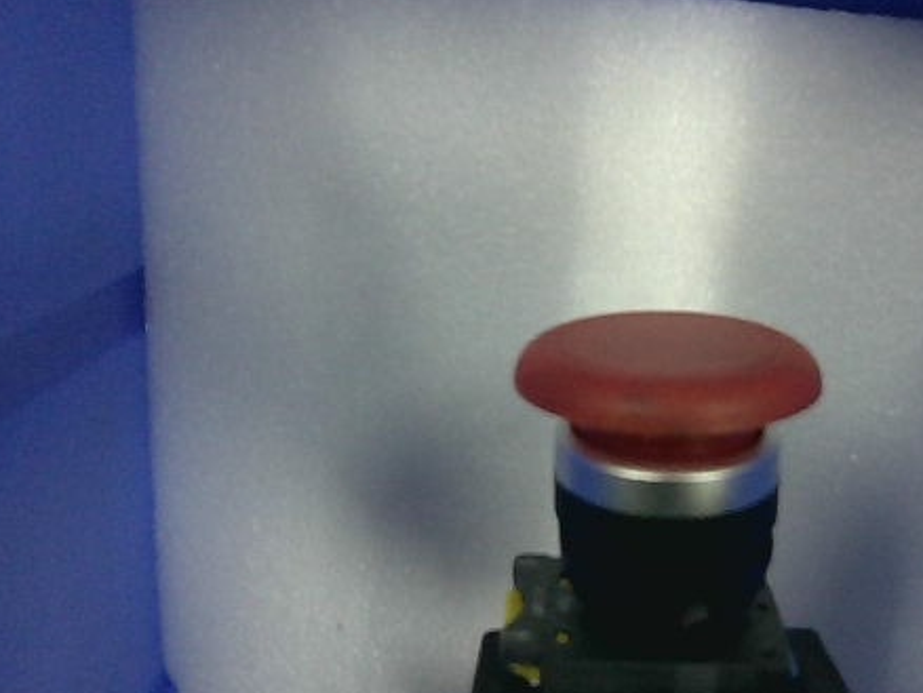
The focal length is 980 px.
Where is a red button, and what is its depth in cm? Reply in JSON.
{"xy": [679, 390], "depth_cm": 12.9}
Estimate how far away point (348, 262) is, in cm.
17.5
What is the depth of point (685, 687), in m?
0.125
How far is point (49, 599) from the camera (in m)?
0.158
